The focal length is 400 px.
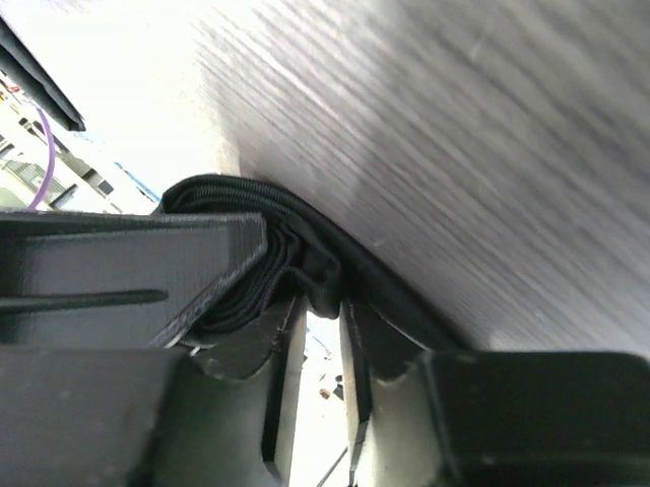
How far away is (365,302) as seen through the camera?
120 millimetres

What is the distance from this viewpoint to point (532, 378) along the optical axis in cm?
3.4

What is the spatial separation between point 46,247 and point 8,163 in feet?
10.529

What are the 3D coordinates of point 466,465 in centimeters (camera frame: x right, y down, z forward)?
(1.1, 1.8, 3.2)

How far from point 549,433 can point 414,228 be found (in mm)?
56

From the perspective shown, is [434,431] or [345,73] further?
[345,73]

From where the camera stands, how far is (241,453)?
0.063 m

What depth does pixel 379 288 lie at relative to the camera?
11.6cm

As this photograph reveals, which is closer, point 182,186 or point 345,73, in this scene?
point 345,73

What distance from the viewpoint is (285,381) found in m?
0.104

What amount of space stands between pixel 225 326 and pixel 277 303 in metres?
0.020

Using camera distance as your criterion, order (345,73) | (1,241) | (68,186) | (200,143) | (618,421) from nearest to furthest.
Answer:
(618,421) < (345,73) < (1,241) < (200,143) < (68,186)

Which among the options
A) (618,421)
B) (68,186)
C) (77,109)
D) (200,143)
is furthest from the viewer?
(68,186)

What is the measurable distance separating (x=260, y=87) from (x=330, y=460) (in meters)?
2.353

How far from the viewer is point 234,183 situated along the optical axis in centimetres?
12.4

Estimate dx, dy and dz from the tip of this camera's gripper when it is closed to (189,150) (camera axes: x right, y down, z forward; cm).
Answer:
(-5.5, -5.7, 1.6)

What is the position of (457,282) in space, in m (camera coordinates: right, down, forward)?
(0.030, 0.009, 0.090)

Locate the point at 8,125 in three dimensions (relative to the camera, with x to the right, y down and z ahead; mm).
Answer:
(-1804, -668, 2232)

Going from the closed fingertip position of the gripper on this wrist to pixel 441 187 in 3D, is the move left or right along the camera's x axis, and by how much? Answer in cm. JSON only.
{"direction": "right", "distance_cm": 2.2}

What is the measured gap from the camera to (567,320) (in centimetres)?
7.2

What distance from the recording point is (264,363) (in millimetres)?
75

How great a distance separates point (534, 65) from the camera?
1.57 inches

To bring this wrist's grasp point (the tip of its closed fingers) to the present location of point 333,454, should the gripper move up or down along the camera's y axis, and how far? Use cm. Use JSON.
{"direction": "down", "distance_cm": 110.9}

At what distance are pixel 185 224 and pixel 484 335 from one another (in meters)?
0.090

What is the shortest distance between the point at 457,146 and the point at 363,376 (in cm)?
4.9

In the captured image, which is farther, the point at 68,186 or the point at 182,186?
the point at 68,186

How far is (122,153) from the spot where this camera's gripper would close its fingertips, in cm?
26.3
